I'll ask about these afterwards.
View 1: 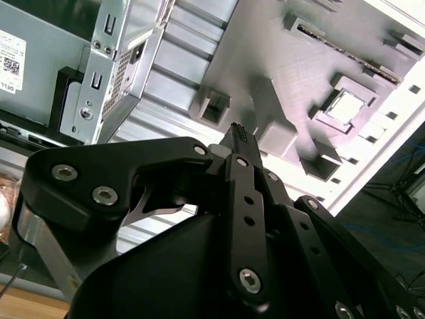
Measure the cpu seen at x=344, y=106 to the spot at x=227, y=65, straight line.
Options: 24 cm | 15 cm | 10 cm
15 cm
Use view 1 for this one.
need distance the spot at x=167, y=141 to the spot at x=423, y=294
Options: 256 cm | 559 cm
256 cm
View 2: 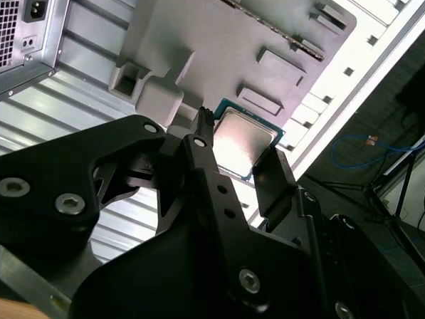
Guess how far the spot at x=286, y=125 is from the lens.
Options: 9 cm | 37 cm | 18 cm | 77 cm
37 cm
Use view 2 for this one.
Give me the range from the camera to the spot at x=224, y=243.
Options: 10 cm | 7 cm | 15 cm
7 cm
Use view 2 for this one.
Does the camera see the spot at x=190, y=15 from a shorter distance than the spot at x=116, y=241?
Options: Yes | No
Yes
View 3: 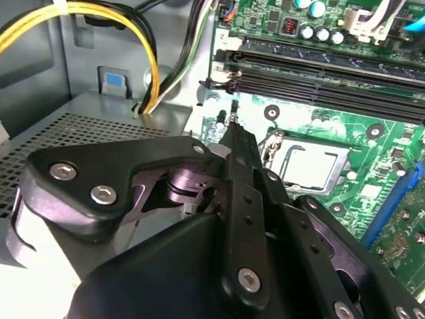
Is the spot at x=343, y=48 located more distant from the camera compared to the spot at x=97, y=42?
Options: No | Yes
No
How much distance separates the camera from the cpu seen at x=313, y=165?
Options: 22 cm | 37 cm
22 cm
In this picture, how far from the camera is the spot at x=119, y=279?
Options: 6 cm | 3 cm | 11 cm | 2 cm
6 cm
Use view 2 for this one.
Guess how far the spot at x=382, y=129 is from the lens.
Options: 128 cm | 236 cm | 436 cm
128 cm
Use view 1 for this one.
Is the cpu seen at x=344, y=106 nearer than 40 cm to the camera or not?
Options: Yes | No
Yes
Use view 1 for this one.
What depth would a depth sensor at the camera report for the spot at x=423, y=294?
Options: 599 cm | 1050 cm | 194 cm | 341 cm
194 cm
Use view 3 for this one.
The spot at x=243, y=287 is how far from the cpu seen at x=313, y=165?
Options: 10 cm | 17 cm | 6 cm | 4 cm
17 cm
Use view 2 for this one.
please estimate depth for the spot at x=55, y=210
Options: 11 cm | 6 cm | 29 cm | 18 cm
6 cm
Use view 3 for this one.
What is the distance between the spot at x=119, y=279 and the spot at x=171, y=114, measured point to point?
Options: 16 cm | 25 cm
16 cm
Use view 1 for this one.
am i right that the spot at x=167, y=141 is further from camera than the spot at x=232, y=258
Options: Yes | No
Yes
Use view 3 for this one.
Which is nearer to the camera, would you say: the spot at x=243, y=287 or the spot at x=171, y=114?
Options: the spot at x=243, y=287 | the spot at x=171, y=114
the spot at x=243, y=287
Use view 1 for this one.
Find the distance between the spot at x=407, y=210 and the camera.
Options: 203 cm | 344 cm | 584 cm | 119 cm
119 cm
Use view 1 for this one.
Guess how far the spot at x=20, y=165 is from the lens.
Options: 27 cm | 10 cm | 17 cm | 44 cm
44 cm
